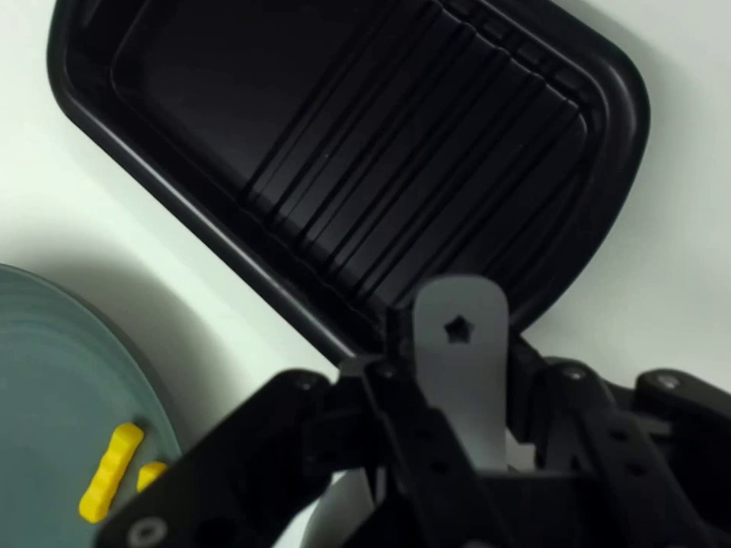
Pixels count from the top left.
<question>is point <276, 74> closer than 20 cm to the camera
(Y/N)</question>
<answer>N</answer>
<question>Work out which of point <669, 304> and point <402, 382> is closer to the camera. Use a full sentence.</question>
<answer>Of point <402, 382> and point <669, 304>, the one nearer the lens is point <402, 382>.</answer>
<question>What's the depth to point <670, 326> in centimeters? A rough figure will do. Use a full sentence.</question>
<answer>From the lens, point <670, 326> is about 22 cm away.</answer>
<question>Estimate depth: point <138, 375>. Measure in centimeters. A rough figure will do. Use a full sentence.</question>
<answer>In this image, the depth of point <138, 375> is roughly 27 cm.</answer>
<question>Estimate depth: point <444, 190>. Measure in centimeters. A rough figure will do. Use a full sentence.</question>
<answer>The depth at point <444, 190> is 24 cm.</answer>
